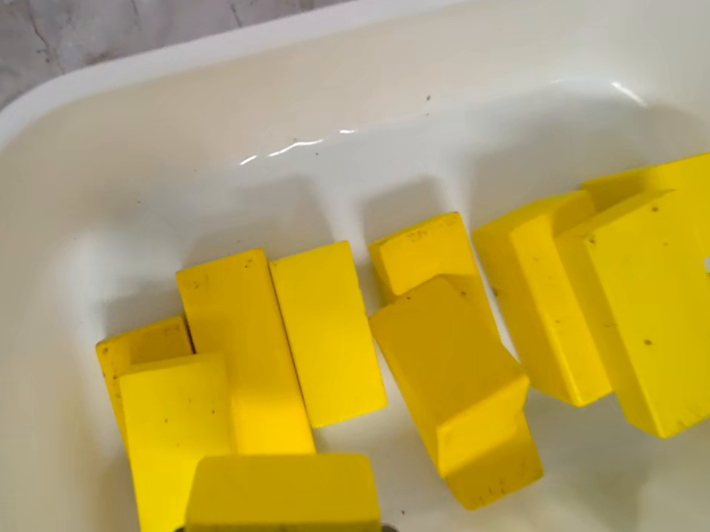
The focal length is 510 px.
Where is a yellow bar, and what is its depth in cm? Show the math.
Position in the image: (319, 292)
Edges: (308, 251), (351, 418)
Size in pixels = sqrt((351 - 308)^2 + (418 - 251)^2) = 172 px
Physical size: about 4.9 cm
Distance from the camera = focal length * physical size / size in pixels = 510 * 4.9 / 172 = 14.5 cm
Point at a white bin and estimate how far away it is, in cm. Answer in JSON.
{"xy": [479, 88], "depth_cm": 15.9}
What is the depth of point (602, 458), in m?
0.178
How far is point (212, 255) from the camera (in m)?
0.166
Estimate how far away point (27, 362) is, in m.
0.150
